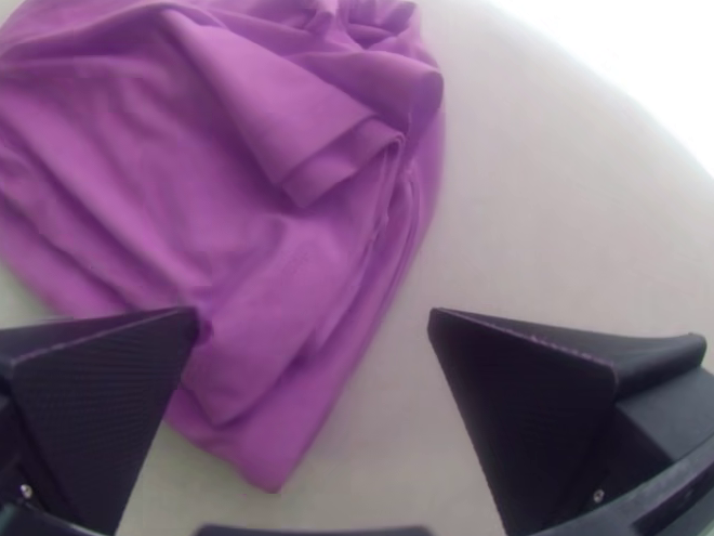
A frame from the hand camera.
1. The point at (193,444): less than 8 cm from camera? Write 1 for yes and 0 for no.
0
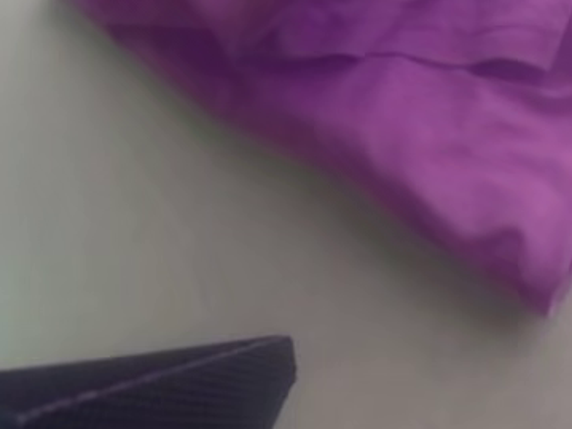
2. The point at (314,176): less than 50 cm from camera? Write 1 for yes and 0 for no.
1
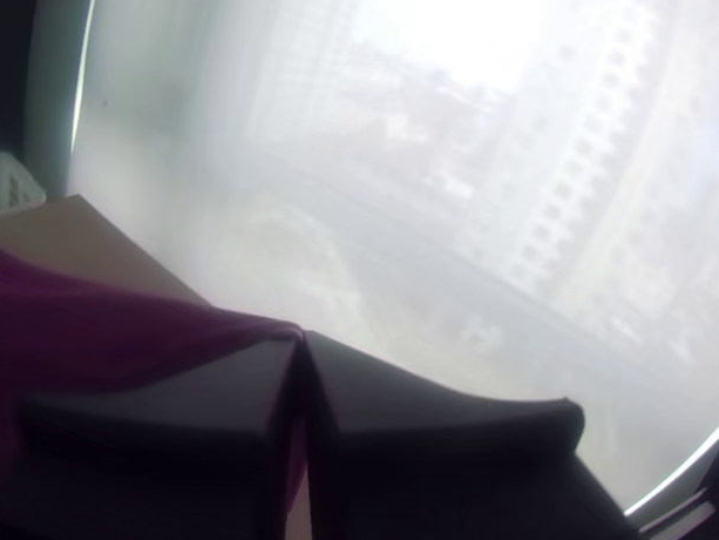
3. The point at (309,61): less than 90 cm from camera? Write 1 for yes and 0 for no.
1
